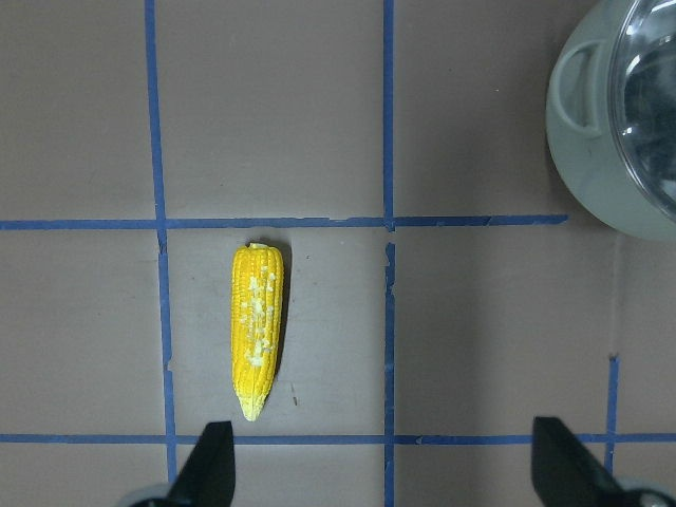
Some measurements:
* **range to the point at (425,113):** 49.7cm
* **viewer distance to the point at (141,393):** 53.8cm
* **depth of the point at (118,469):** 54.8cm
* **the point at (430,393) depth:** 53.1cm
